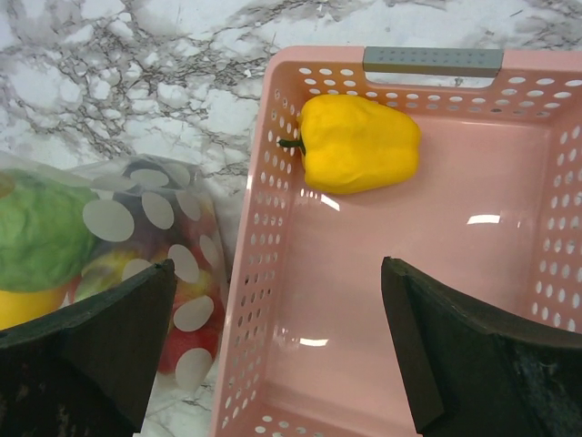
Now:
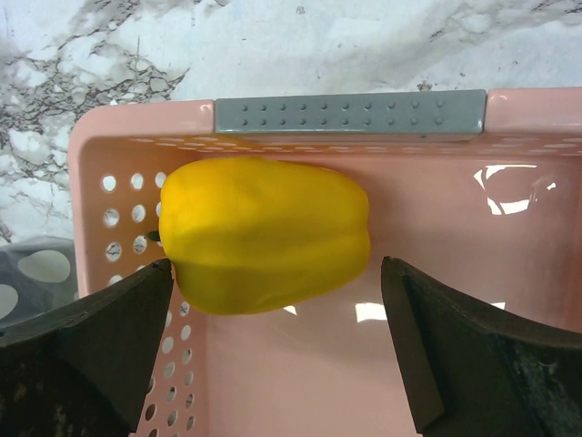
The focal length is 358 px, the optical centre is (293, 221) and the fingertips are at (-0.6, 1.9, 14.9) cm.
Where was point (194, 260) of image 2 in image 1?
[324, 145]
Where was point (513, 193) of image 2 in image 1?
[503, 146]
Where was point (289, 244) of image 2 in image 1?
[379, 143]
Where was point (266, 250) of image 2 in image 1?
[366, 144]
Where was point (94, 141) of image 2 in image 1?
[283, 65]
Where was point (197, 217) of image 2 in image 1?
[332, 118]
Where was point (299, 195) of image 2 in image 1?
[389, 116]
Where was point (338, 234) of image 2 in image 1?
[404, 147]
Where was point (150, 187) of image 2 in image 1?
[288, 111]
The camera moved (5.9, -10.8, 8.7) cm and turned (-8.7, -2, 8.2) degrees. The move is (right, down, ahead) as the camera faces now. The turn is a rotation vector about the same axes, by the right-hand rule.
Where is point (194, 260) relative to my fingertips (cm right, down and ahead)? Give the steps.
Match in image 1: (324, 145)
Lens distortion: small
With the camera's turn undone = (324, 145) rotated by (8.7, 2, -8.2) degrees = (323, 81)
Shift in y = 81 - 260 = -179 px
Pixels from centre = 81 - 221 = -140 px
Depth = (focal length * move down - pixels from centre * move ahead) / shift = (358 * (-10.8) - (-140) * 8.7) / (-179) = (-3866.4 - (-1218)) / (-179) = -2648.4 / (-179) = 14.8 cm
Right of the camera = (x - centre x) * depth / focal length = (194 - 293) * 14.8 / 358 = -4.1 cm
Down from the camera = (y - centre y) * depth / focal length = (260 - 221) * 14.8 / 358 = 1.6 cm
From the fingertips = (right, down, depth) - fingertips = (-4.1, 1.6, 14.8) - (-0.6, 1.9, 14.9) = (-3.5, -0.3, -0.1) cm
Between the fingers? maybe
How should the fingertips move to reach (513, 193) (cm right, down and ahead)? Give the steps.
Match in image 1: (503, 146)
Lens distortion: small
With the camera's turn undone = (503, 146) rotated by (8.7, 2, -8.2) degrees = (514, 52)
Shift in y = 52 - 193 = -141 px
Pixels from centre = 52 - 221 = -169 px
Depth = (focal length * move down - pixels from centre * move ahead) / shift = (358 * (-10.8) - (-169) * 8.7) / (-141) = (-3866.4 - (-1470.3)) / (-141) = -2396.1 / (-141) = 17.0 cm
Right of the camera ~ 10.6 cm
Down from the camera ~ -1.3 cm
From the fingertips = (right, down, depth) - fingertips = (10.6, -1.3, 17.0) - (-0.6, 1.9, 14.9) = (11.2, -3.2, 2.1) cm
Between the fingers? no
